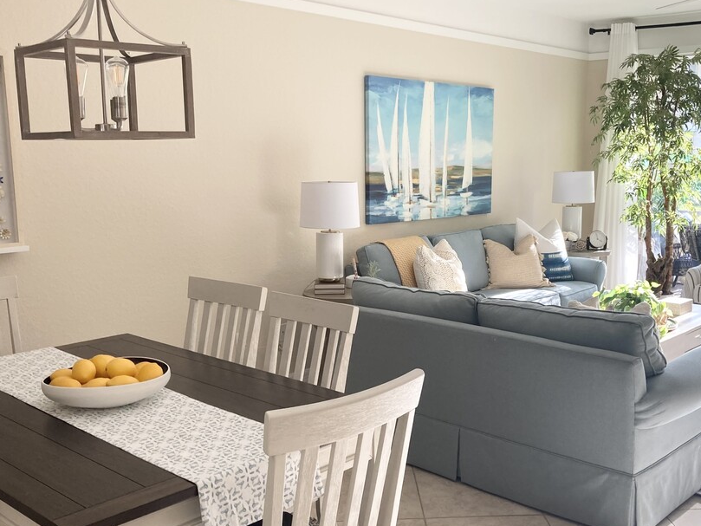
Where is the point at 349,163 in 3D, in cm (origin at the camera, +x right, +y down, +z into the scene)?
(0, -68, 533)

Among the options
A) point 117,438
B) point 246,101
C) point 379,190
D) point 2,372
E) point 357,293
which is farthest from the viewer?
point 379,190

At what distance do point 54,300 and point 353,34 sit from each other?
2636mm

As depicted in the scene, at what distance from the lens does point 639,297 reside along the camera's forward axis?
168 inches

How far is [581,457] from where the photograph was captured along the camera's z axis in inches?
115

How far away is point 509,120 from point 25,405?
17.1 ft

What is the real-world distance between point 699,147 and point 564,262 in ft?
6.04

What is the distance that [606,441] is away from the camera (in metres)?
2.83

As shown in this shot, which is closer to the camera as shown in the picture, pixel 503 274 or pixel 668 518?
pixel 668 518

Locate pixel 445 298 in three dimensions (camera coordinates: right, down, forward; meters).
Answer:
(0.42, 0.16, 3.39)

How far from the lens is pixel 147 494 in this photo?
5.44 ft

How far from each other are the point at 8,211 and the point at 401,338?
191 cm

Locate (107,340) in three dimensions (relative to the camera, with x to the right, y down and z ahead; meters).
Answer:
(-0.92, 0.30, 3.01)

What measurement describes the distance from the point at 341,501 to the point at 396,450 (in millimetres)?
1504

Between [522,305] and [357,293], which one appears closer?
[522,305]

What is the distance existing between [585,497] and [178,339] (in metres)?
2.49

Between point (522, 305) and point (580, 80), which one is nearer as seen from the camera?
point (522, 305)

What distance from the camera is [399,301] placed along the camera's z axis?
3.56 metres

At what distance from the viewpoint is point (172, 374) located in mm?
2547

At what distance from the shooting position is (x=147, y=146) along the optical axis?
13.8 feet

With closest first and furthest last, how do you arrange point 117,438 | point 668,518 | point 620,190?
point 117,438
point 668,518
point 620,190

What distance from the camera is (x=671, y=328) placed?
4.33 m

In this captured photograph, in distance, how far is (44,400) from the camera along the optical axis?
7.50ft
